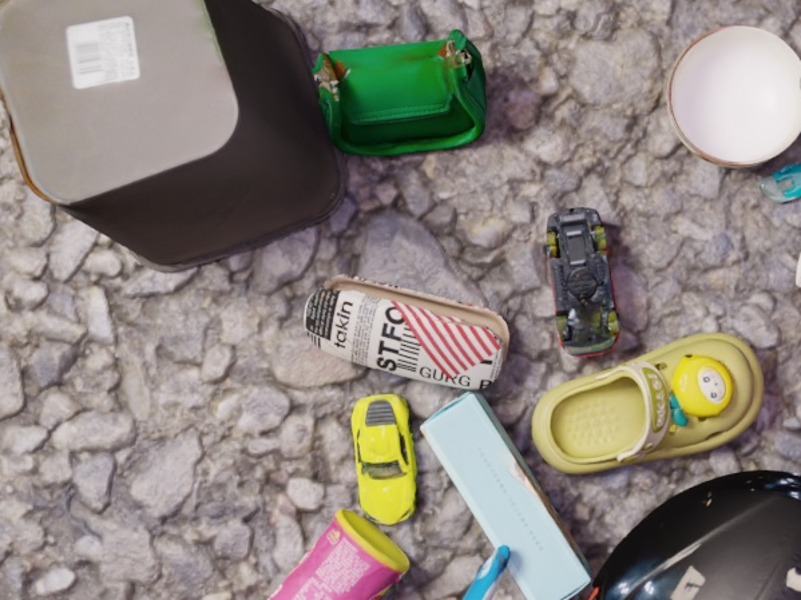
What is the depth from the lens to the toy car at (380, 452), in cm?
98.4
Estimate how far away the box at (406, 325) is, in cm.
99.2
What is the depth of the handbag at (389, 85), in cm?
96.9
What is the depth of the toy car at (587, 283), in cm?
98.9
